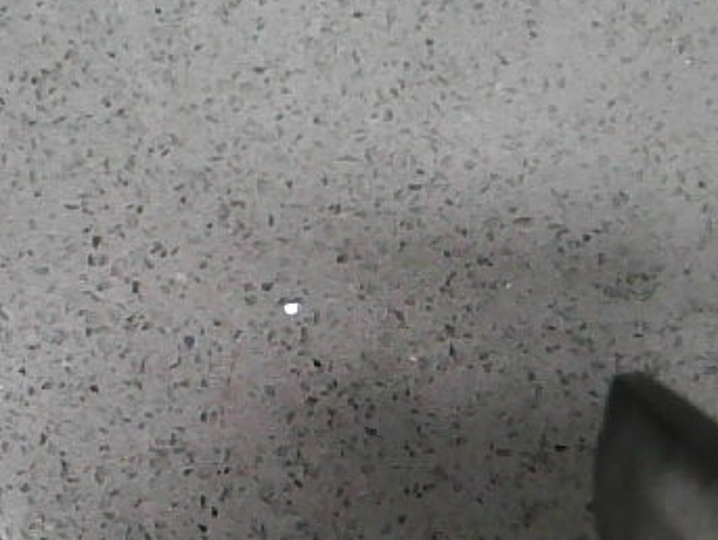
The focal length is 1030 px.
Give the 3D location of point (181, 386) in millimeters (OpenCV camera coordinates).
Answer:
(-42, 27, 244)

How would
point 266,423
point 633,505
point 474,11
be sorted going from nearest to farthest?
1. point 633,505
2. point 266,423
3. point 474,11

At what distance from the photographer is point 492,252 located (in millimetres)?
261

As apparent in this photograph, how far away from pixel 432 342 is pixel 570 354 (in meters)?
0.034

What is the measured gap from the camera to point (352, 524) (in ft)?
0.804

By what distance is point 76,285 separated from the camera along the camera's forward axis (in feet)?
0.801

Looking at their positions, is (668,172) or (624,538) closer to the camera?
(624,538)

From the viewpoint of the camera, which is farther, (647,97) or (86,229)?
(647,97)

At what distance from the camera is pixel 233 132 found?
0.256 metres

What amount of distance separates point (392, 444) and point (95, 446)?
6.9cm

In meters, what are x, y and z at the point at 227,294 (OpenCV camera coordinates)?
(-0.032, 0.006, 0.249)

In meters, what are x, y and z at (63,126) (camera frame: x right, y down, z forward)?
(-0.074, -0.036, 0.250)

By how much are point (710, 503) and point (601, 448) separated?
2.5cm

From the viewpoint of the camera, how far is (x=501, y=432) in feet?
0.833

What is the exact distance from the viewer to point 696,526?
100 millimetres

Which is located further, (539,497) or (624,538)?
(539,497)

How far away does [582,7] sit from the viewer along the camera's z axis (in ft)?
0.909

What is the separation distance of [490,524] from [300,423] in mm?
49

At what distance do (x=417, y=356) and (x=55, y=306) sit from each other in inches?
3.46

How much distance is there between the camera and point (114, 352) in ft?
0.797

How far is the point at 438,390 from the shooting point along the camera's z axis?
0.831 feet

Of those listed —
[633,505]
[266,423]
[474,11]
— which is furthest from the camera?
[474,11]

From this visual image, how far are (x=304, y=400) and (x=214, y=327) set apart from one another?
0.027 metres
